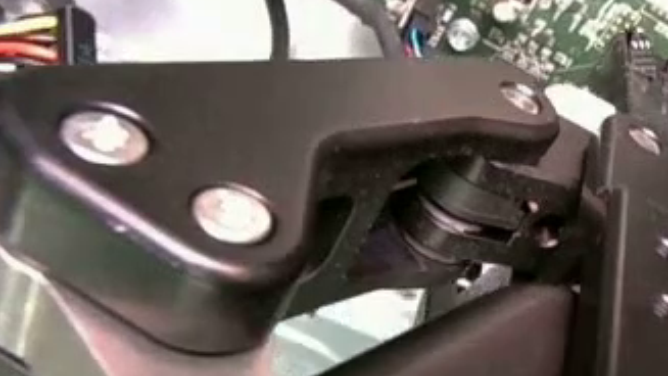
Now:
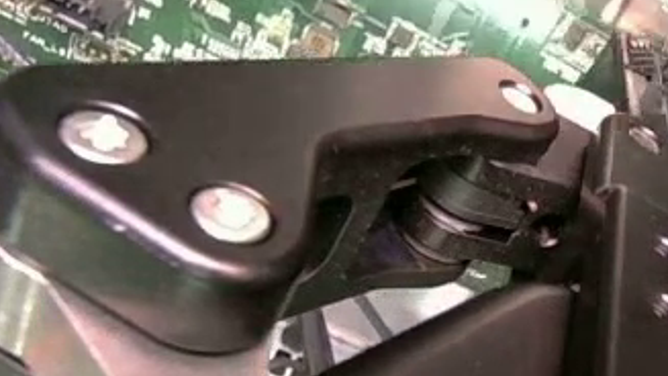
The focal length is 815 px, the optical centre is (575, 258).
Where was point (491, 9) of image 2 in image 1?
out of view
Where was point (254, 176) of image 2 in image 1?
on the gripper
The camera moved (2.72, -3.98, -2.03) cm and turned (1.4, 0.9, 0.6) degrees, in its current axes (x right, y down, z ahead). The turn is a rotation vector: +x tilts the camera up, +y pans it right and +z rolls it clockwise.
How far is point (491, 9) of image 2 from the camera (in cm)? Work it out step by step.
Match in image 1: out of view, so can't triangulate
Depth ≈ 18.7 cm
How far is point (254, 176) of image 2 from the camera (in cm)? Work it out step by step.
Match in image 1: it moves with the camera, so can't triangulate
Depth ≈ 7.9 cm
